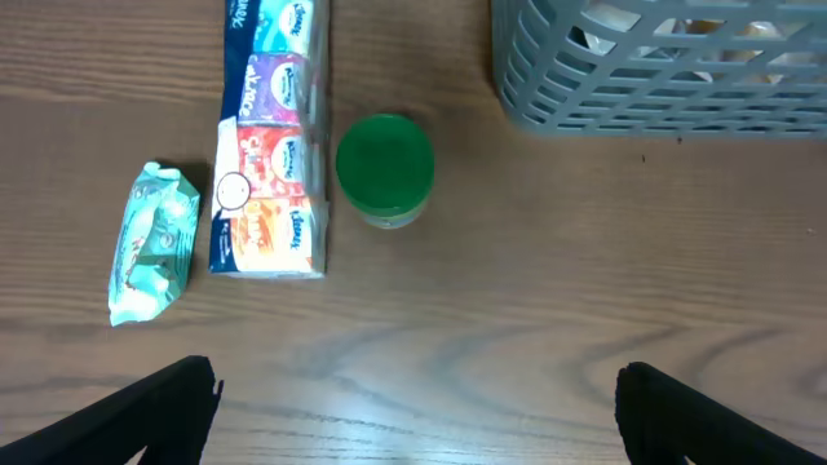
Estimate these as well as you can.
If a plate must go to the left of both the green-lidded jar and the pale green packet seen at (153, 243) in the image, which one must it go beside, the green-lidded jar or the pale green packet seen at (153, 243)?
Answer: The pale green packet
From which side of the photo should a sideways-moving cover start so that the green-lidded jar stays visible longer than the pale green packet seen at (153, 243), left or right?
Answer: Left
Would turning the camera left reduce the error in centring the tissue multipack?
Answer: Yes
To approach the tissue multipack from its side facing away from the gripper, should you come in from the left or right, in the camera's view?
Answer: Left
